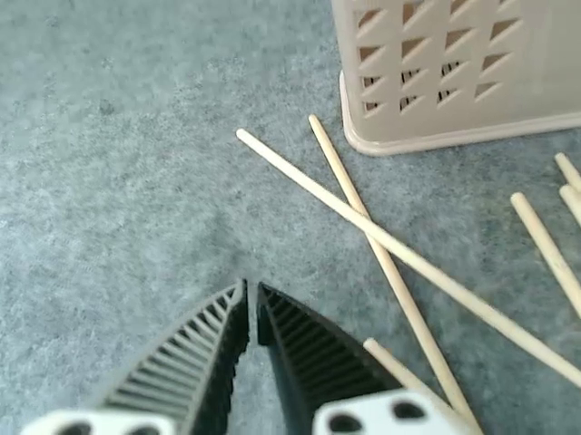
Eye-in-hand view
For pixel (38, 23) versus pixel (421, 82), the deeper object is pixel (38, 23).
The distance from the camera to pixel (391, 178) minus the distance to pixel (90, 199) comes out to -4.1 cm.
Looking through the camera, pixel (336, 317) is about 17.2 cm away.
